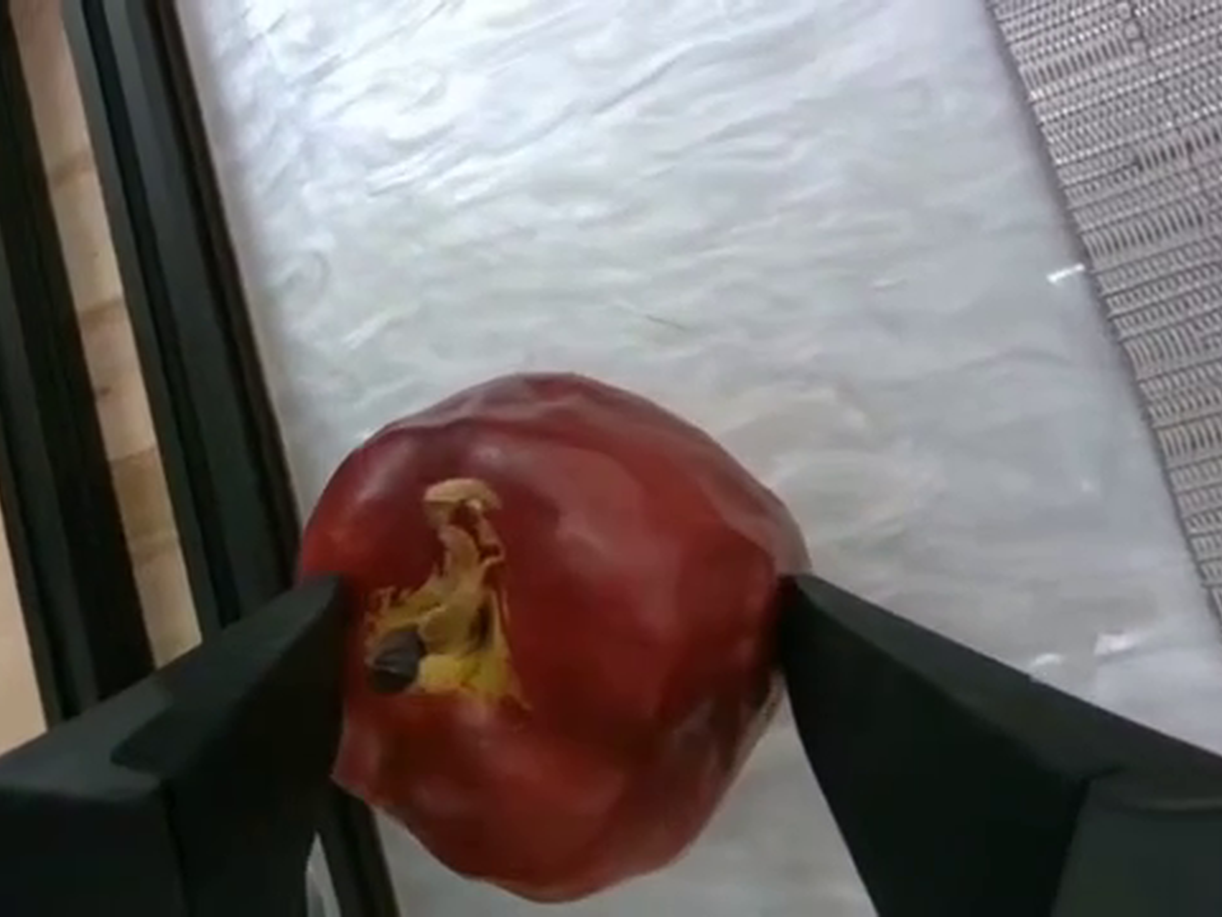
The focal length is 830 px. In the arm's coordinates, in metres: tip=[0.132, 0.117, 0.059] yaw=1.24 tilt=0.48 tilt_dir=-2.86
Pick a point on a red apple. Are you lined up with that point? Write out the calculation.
Red apple: at (538, 666)
Where the gripper would land: (569, 610)
Error right in the picture ≈ -0.001 m
Error up in the picture ≈ -0.004 m
Picture right, in the arm's axes = (cos(yaw), sin(yaw)) = (cos(1.24), sin(1.24)) = (0.325, 0.946)
Picture up, in the arm's axes = (-sin(yaw), cos(yaw)) = (-0.946, 0.325)
Move = error right × picture right + error up × picture up = -0.001 × (0.325, 0.946) + (-0.004) × (-0.946, 0.325) = (0.003, -0.002) m
Goal = tip + move = (0.132, 0.117) + (0.003, -0.002) = (0.135, 0.115) m
Length of the move = √(0.003² + (-0.002)²) = 0.004 m
Lined up (within 0.02 m)? 0.004 < 0.02, so yes
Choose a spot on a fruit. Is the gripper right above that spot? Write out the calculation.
Fruit: at (360, 648)
Where the gripper would land: (569, 610)
Error right in the picture ≈ -0.023 m
Error up in the picture ≈ -0.004 m
Picture right, in the arm's axes = (cos(yaw), sin(yaw)) = (cos(1.24), sin(1.24)) = (0.325, 0.946)
Picture up, in the arm's axes = (-sin(yaw), cos(yaw)) = (-0.946, 0.325)
Move = error right × picture right + error up × picture up = -0.023 × (0.325, 0.946) + (-0.004) × (-0.946, 0.325) = (-0.004, -0.023) m
Goal = tip + move = (0.132, 0.117) + (-0.004, -0.023) = (0.128, 0.094) m
Length of the move = √((-0.004)² + (-0.023)²) = 0.023 m
Lined up (within 0.02 m)? 0.023 ≥ 0.02, so no
